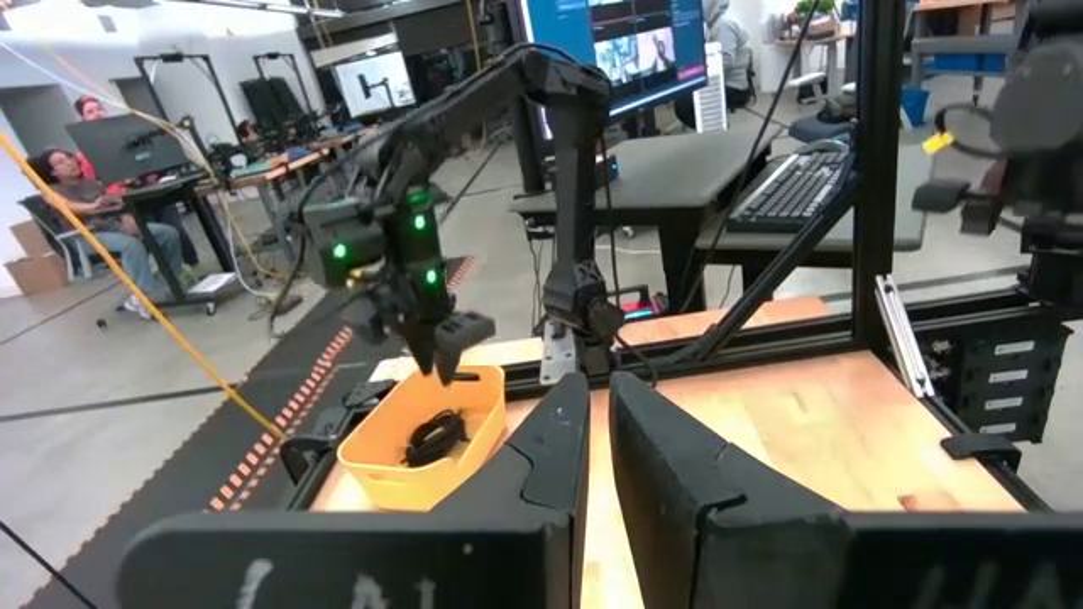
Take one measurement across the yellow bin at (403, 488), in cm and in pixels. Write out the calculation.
Real size ≈ 21.8 cm
Opposite edges: (368, 496), (498, 367)
Size in pixels = √((498 − 368)² + (496 − 367)²) = 183 px
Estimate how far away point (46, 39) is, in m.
4.112
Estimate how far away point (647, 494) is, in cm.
7.8
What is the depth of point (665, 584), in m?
0.072
